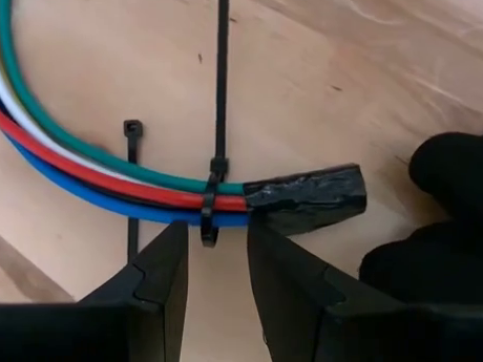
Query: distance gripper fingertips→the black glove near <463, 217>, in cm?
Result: The Euclidean distance from the gripper fingertips to the black glove near <463, 217> is 6.8 cm.
